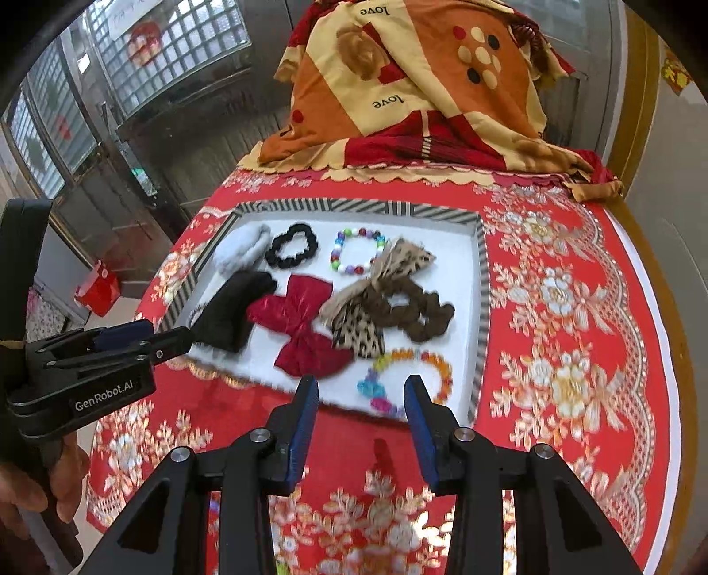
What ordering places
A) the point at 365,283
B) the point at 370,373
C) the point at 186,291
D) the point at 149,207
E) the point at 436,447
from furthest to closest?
the point at 149,207
the point at 186,291
the point at 365,283
the point at 370,373
the point at 436,447

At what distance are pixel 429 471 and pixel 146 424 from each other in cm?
32.7

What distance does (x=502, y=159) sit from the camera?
1.169 ft

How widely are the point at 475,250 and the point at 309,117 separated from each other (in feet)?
1.35

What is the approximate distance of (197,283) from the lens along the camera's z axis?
305mm

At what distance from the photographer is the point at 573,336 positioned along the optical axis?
0.21m

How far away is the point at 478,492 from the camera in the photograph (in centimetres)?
5.3

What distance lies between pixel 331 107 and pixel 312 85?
68 millimetres

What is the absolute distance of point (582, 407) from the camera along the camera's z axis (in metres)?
0.18

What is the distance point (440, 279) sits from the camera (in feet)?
0.89

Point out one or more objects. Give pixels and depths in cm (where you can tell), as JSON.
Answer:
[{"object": "striped-rim tray", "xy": [482, 283], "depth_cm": 23.5}, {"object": "red floral tablecloth", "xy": [567, 332], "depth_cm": 21.9}, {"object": "red bag", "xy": [98, 288]}]

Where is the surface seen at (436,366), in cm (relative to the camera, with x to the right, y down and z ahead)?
(6.8, 4.5, 22.2)

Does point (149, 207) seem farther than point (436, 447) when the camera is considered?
Yes

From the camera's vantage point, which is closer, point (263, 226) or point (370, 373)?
point (370, 373)

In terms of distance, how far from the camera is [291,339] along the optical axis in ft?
0.77

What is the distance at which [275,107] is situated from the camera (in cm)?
57.9

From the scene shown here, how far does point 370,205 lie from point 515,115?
0.37m

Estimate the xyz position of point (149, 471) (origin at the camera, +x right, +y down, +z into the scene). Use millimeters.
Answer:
(-235, 179, 202)
